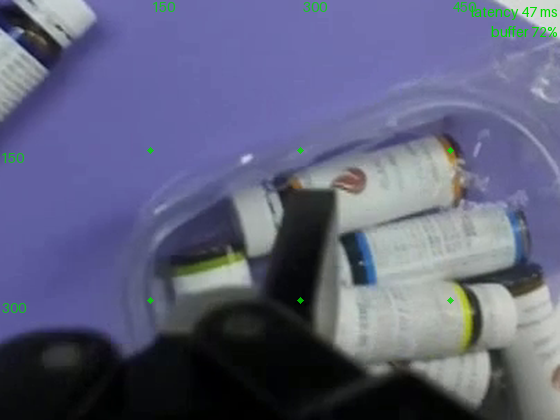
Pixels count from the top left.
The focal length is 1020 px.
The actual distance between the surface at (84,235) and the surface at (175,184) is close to 3.3 centimeters.
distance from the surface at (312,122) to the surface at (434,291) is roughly 7.1 centimeters
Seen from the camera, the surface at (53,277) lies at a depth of 33.8 centimeters.
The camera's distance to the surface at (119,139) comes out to 33.6 centimeters.
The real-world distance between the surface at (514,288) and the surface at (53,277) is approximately 15.1 centimeters.
